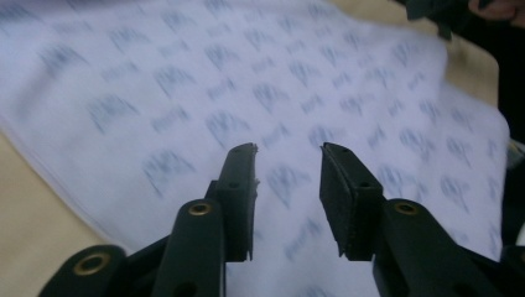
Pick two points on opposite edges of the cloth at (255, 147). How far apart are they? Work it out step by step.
Physical span: about 41.2 cm
Edge pixels: (17, 147), (505, 147)
Span in pixels = 505 - 17 = 488 px
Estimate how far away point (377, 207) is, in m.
0.075
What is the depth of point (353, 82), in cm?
27.2
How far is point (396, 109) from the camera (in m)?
0.264
